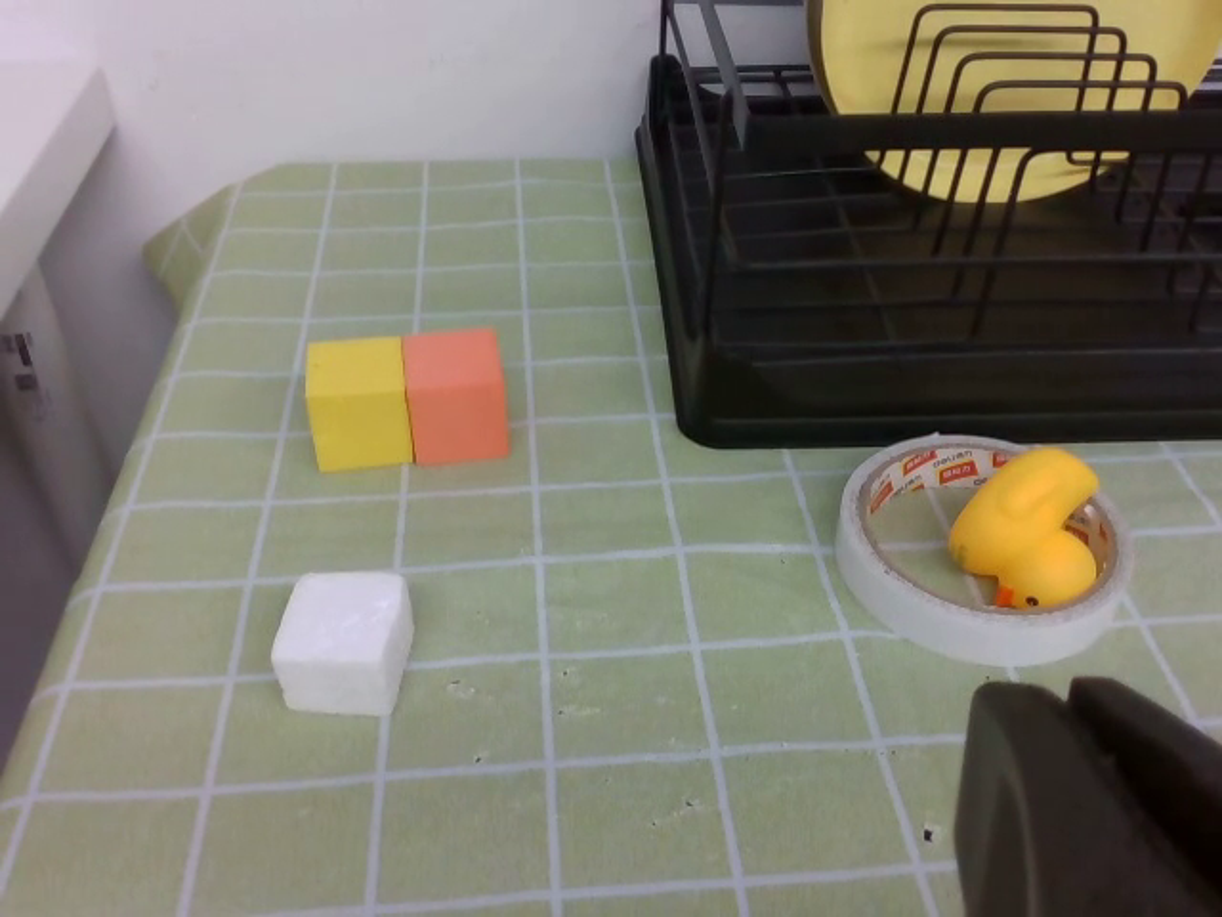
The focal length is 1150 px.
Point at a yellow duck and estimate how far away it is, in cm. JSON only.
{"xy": [1007, 535], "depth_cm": 37.6}
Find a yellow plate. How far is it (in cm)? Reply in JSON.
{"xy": [860, 37], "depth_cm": 53.8}
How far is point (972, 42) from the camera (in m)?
0.549
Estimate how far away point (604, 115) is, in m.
0.663
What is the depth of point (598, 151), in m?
0.678
